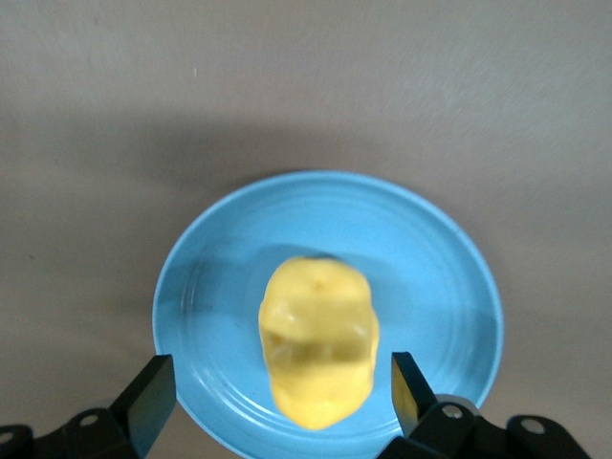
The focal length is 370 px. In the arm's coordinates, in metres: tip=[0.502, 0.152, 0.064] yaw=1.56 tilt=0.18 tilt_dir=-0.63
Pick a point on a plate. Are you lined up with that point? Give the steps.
Plate: at (436, 303)
Where the gripper would land: (289, 345)
Error right in the image ~ 0.079 m
Error up in the image ~ 0.004 m
Image right, in the arm's axes = (cos(yaw), sin(yaw)) = (cos(1.56), sin(1.56)) = (0.011, 1.000)
Image up, in the arm's axes = (-sin(yaw), cos(yaw)) = (-1.000, 0.011)
Move = error right * image right + error up * image up = 0.079 * (0.011, 1.000) + 0.004 * (-1.000, 0.011) = (-0.003, 0.079) m
Target = tip + move = (0.502, 0.152) + (-0.003, 0.079) = (0.499, 0.231) m
Distance to move = sqrt((-0.003)**2 + 0.079**2) = 0.079 m
Lined up (within 0.02 m)? 0.079 >= 0.02, so no
